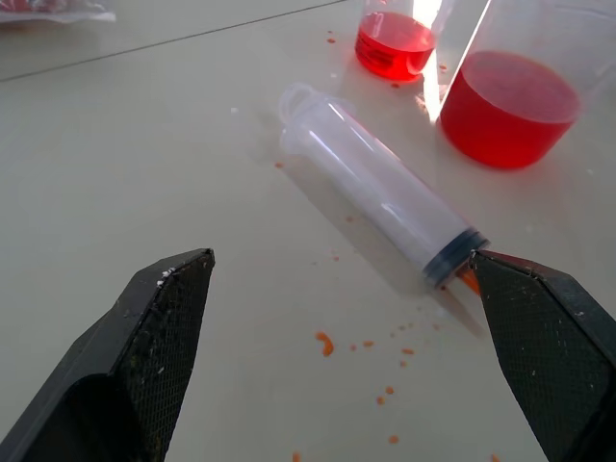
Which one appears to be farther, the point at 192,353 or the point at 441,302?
the point at 441,302

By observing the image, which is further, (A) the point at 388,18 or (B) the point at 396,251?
(A) the point at 388,18

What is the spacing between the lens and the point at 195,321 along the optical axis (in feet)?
0.288

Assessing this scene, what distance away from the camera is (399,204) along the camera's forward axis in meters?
0.209

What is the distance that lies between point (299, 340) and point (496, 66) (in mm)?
224

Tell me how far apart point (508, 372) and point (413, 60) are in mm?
297

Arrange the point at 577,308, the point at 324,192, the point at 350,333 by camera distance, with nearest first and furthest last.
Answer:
the point at 577,308
the point at 350,333
the point at 324,192

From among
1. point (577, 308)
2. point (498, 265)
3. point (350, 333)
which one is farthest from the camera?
point (350, 333)

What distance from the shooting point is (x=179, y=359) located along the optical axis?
0.251 ft

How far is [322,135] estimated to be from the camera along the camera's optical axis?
0.233 metres

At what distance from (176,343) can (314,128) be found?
0.609 ft

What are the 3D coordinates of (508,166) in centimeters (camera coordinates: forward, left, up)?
(27.7, -14.7, 4.9)

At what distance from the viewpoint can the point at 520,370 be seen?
0.261 ft

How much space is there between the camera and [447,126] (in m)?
0.293

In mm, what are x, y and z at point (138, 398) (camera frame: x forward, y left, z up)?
(61, 27, -27)

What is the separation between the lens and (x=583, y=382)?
6.2cm

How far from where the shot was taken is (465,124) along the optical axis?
272 mm

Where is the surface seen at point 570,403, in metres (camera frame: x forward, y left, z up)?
(0.065, -0.045, -0.030)

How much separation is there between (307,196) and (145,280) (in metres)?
0.174

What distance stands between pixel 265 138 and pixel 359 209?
0.087 metres

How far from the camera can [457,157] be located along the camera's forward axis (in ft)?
0.955

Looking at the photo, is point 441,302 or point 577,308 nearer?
point 577,308

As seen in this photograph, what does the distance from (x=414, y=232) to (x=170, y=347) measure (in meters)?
0.156
